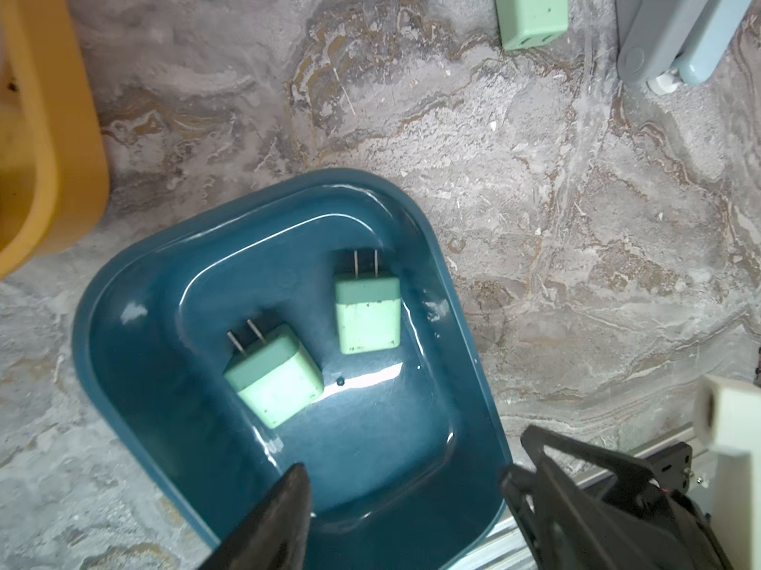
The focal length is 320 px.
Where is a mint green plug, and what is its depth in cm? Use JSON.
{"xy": [532, 20], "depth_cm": 19.9}
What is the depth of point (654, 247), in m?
0.308
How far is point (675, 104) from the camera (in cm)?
28.2
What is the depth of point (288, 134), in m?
0.190
